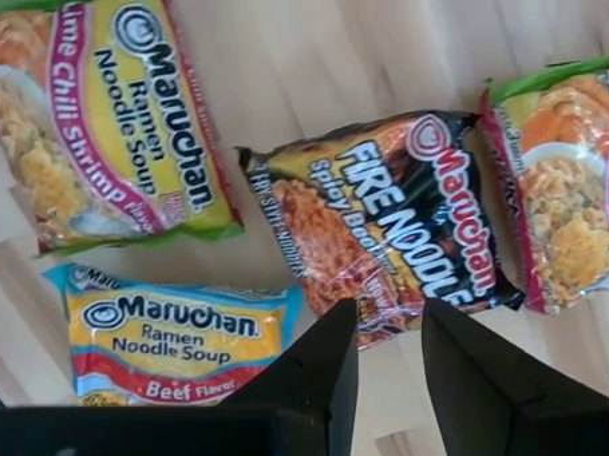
* **Aim at the Lime Chili Shrimp packet at (600, 122) image vertical direction:** up
* **the Beef packet at (367, 189) camera distance:** 20.3 cm
* **the Beef packet at (367, 189) L-R distance from jaws:** 0.4 cm left
* **the Lime Chili Shrimp packet at (600, 122) distance along gripper axis:** 10.7 cm
